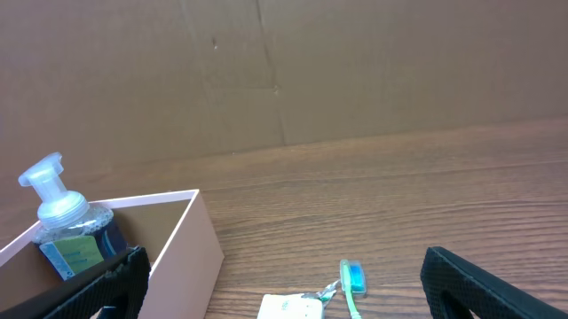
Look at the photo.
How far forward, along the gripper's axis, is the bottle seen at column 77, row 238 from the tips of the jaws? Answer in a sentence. Along the tool axis, the bottle seen at column 77, row 238 sits beyond the tool tip by 6.4 inches.
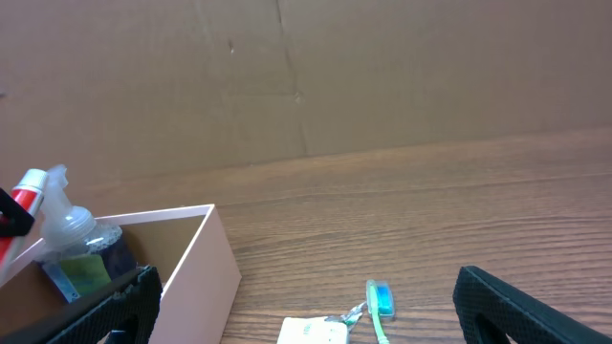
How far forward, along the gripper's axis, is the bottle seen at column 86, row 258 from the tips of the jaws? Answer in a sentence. Along the tool axis, the bottle seen at column 86, row 258 sits beyond the tool tip by 6.4 inches.
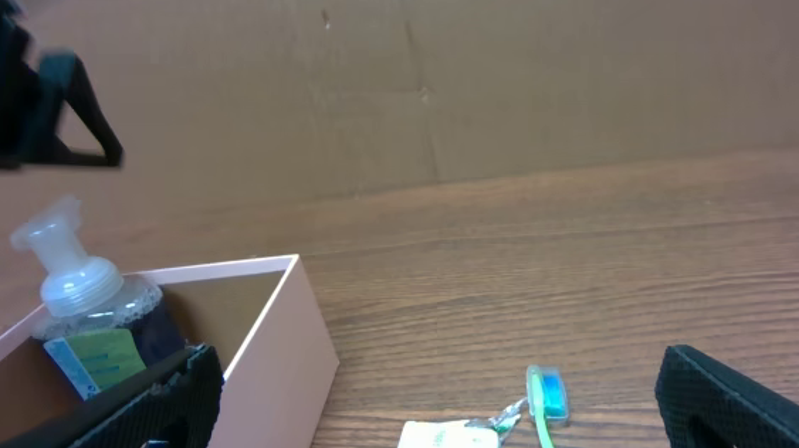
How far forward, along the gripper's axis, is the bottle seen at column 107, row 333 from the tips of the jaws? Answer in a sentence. Along the tool axis, the bottle seen at column 107, row 333 sits beyond the tool tip by 6.4 inches.
